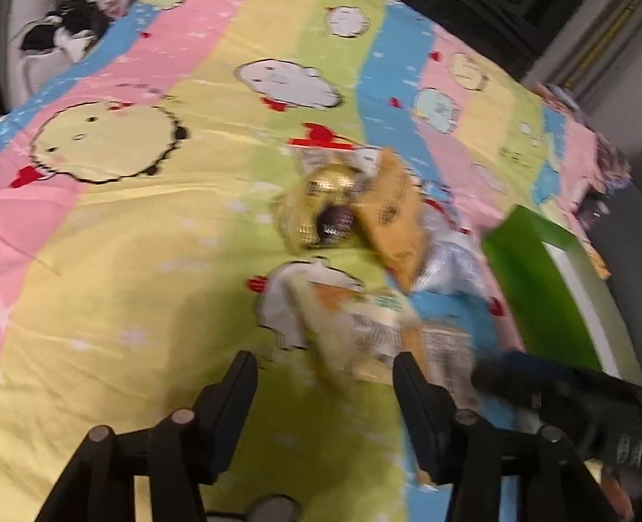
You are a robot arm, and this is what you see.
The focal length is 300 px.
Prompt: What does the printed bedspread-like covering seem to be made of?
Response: Soft fabric

Prompt: How far is pixel x=328, y=27 from me, looking through this camera?
Response: It's roughly 412 mm from the lens.

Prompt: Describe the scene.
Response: A pastel striped cloth with cartoon chick prints is spread out, with a small pile of wrapped items in the middle. A green box sits to the right, and black gripper fingers reach in from the bottom. Some other clutter is visible around the far edges.

Prompt: From where this photo was taken, how far away is the cream-and-green packet at x=358, y=318?
Response: Looks like 150 mm.

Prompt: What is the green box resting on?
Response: The green box is resting on the colorful striped cloth.

